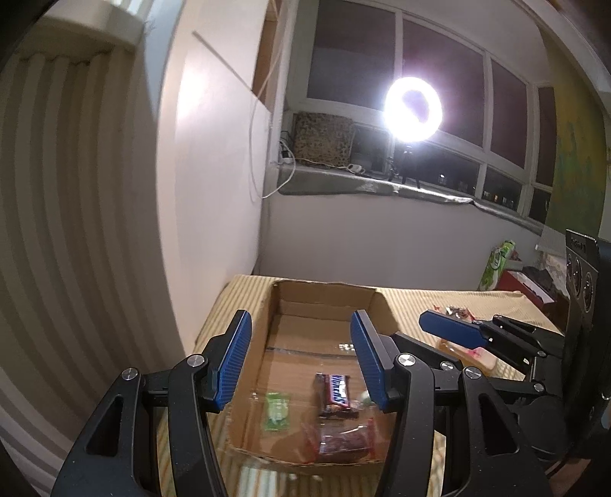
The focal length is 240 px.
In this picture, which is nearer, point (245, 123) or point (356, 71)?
point (245, 123)

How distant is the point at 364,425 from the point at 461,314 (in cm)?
29.9

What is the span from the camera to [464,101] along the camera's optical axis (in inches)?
47.17

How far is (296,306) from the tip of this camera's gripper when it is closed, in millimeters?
224

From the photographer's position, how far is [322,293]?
34.3 centimetres

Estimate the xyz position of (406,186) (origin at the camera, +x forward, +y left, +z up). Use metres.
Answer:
(0.790, -0.395, 0.255)

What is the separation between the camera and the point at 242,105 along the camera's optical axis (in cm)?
37.8

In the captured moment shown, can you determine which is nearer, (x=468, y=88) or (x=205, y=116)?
(x=205, y=116)

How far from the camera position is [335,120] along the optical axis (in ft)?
4.200

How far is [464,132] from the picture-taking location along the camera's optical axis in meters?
1.304

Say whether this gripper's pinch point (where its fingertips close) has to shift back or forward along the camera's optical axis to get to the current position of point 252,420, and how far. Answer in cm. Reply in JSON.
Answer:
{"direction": "forward", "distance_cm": 5.8}

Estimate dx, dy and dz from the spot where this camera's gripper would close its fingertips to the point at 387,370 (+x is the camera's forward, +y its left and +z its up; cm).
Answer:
(-5.8, -3.1, -0.7)

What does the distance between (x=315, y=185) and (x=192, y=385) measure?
782mm

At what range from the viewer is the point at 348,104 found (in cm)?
126.2

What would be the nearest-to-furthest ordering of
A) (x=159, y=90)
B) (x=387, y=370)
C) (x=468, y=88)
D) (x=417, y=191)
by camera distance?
1. (x=387, y=370)
2. (x=159, y=90)
3. (x=417, y=191)
4. (x=468, y=88)

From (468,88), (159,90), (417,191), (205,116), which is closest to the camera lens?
(159,90)

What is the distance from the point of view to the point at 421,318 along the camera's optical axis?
170mm

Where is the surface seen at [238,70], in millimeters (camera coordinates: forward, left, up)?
(299, 106, 314)

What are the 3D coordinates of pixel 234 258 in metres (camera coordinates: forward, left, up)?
(0.510, 0.147, -0.009)

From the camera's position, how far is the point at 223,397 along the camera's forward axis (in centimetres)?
6.7

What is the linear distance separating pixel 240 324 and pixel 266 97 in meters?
0.779

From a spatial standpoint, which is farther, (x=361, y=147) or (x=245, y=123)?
(x=361, y=147)

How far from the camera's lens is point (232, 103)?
0.323 metres

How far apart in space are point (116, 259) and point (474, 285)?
52.64 inches

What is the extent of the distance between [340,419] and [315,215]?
712 mm

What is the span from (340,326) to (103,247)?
1.092 ft

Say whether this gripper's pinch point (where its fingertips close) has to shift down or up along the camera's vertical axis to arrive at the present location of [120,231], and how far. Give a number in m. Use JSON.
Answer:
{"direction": "up", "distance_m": 0.057}
